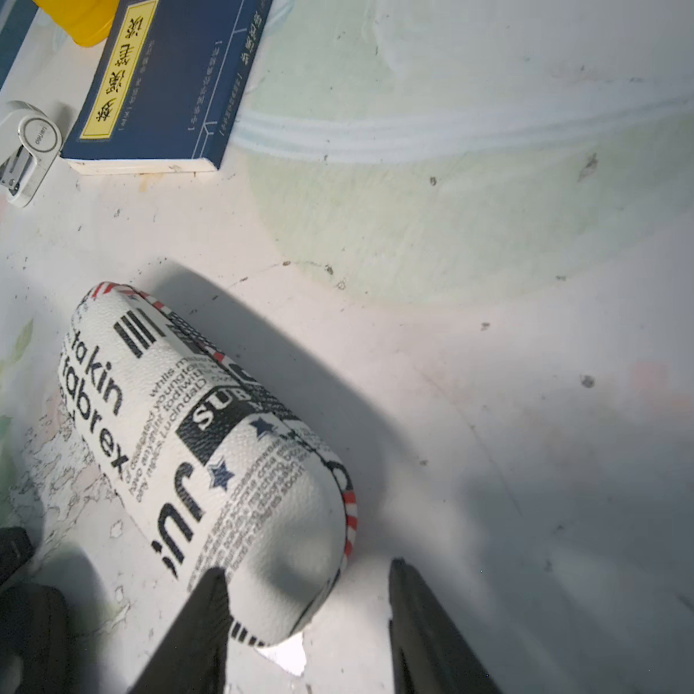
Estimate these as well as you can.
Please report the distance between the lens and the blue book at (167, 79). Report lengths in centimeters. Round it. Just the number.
23
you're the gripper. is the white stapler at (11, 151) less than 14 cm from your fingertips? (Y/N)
N
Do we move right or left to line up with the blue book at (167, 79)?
left
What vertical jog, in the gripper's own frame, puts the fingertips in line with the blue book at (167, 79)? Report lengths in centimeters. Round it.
up by 12
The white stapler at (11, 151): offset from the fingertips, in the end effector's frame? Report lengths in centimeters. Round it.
left by 21, up by 9, forward by 25
